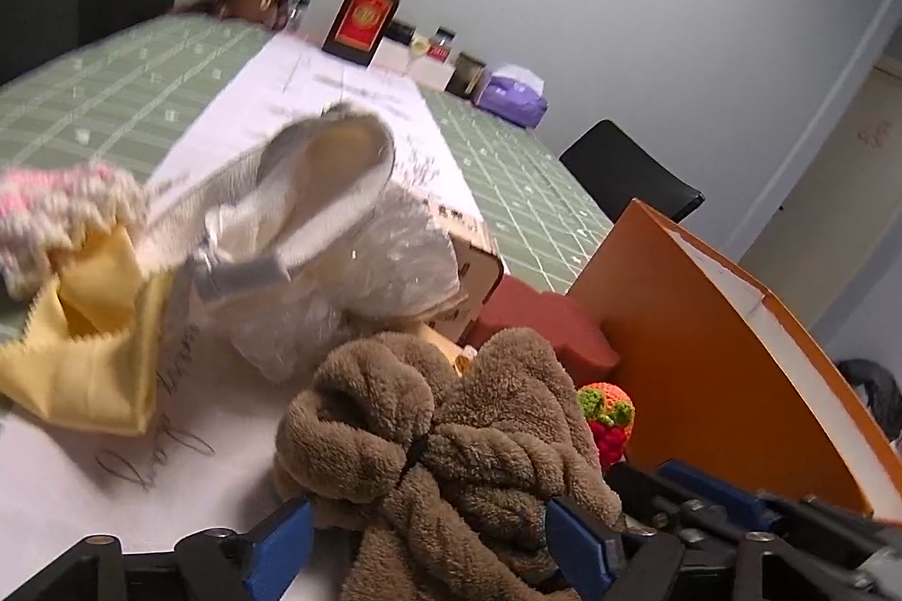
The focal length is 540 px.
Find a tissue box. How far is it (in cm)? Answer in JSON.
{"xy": [476, 254], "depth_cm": 27.1}
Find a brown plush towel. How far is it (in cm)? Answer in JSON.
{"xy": [444, 465], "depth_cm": 17.2}
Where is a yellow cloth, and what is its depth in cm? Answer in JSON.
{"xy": [84, 364], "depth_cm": 16.5}
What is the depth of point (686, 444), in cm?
29.1
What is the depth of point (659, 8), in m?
0.974
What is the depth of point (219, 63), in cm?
56.7
